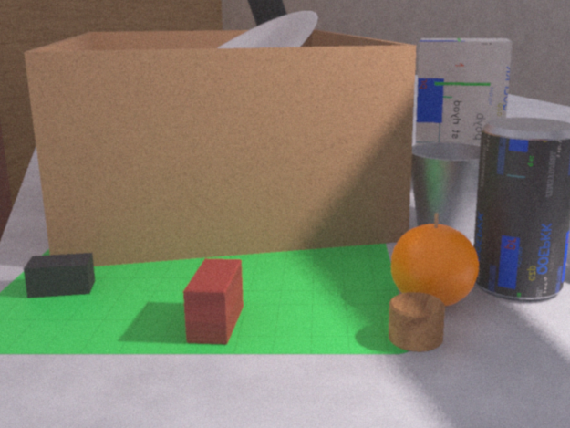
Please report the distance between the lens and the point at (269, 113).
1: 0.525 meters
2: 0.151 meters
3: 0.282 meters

1

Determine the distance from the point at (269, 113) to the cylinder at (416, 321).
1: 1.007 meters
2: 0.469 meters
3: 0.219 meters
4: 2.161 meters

3

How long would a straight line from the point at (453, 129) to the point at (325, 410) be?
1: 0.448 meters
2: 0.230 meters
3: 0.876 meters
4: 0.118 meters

1

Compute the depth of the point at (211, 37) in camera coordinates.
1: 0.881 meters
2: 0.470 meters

1

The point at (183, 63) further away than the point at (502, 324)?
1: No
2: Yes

2

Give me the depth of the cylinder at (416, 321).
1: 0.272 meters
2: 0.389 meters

2

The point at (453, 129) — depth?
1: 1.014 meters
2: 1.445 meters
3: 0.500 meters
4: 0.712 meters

4

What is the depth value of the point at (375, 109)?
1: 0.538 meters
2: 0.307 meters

1

